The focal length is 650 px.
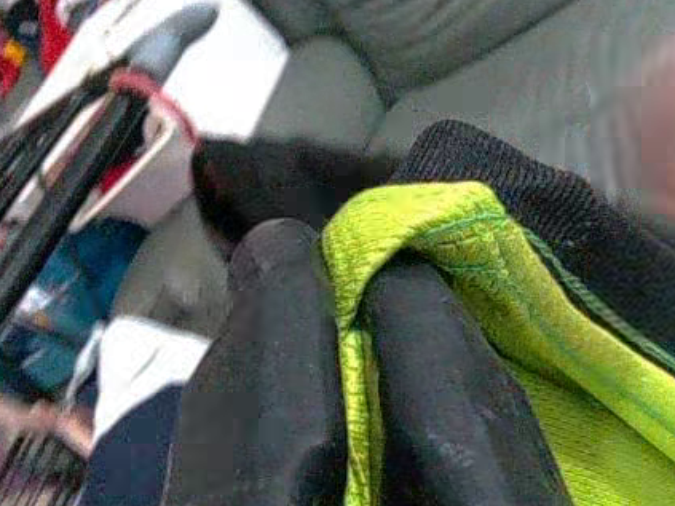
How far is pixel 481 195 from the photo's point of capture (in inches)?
3.12

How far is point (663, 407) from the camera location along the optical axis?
0.322ft

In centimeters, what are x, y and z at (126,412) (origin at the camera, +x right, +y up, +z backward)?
(-8.7, -6.6, -26.3)

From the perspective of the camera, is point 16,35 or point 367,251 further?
point 16,35

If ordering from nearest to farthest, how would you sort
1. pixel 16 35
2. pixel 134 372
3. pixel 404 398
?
pixel 404 398, pixel 134 372, pixel 16 35

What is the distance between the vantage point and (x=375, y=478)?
0.216 ft

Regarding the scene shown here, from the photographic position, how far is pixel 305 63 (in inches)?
39.56

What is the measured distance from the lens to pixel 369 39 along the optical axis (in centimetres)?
97.1

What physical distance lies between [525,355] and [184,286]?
758mm

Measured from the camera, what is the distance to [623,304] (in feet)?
0.333

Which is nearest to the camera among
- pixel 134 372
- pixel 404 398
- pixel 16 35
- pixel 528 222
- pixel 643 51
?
pixel 404 398

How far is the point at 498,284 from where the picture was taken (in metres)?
0.086

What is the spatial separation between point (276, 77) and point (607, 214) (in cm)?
95.4

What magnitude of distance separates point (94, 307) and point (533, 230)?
942mm

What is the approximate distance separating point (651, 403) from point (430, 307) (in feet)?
0.160

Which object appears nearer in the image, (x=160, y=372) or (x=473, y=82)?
(x=160, y=372)

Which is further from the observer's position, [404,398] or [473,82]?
[473,82]

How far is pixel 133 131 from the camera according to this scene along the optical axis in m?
0.339

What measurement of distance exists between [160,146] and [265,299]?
802 millimetres

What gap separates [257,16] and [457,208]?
1.045 m

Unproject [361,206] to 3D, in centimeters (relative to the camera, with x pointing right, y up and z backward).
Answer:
(0.3, 0.6, -8.2)

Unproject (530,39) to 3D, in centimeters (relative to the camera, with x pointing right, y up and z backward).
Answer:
(25.7, 28.6, -85.6)

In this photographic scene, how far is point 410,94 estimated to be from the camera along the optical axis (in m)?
0.969
